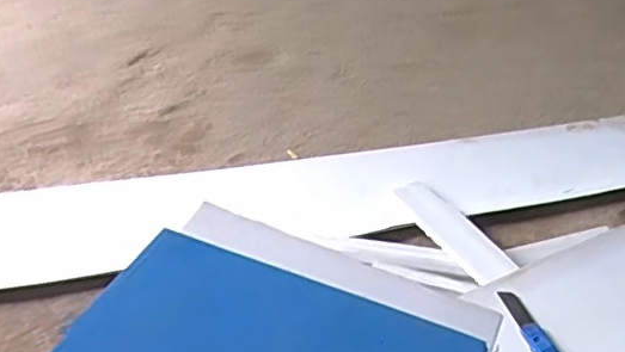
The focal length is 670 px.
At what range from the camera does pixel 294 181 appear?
0.972 metres

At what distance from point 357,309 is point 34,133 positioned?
804mm

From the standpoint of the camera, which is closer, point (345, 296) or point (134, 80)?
point (345, 296)

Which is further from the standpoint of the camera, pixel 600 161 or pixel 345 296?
pixel 600 161

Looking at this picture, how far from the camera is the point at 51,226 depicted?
994 millimetres

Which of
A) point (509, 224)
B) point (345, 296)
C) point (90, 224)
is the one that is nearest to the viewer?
point (345, 296)

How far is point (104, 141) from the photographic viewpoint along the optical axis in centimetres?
110.8

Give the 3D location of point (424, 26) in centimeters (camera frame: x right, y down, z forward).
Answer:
(21.4, -28.2, 125.5)

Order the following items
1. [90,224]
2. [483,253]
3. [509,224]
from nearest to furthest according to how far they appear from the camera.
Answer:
[483,253]
[509,224]
[90,224]

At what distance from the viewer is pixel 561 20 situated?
1.136 meters

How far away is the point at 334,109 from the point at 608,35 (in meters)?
0.507

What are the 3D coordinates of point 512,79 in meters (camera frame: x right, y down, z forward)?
(0.331, -0.161, 1.082)

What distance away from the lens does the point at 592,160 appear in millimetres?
951

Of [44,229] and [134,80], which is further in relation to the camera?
[134,80]

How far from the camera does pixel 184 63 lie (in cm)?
122.1

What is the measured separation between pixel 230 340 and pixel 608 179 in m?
0.662

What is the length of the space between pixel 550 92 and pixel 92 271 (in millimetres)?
743

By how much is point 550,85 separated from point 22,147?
2.797 ft

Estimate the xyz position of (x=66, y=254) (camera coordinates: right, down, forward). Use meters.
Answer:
(-0.327, 0.107, 0.957)

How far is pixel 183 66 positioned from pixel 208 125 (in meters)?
0.170

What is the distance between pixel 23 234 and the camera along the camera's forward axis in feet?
3.239

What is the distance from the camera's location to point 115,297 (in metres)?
0.518

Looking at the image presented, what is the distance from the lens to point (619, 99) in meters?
1.043
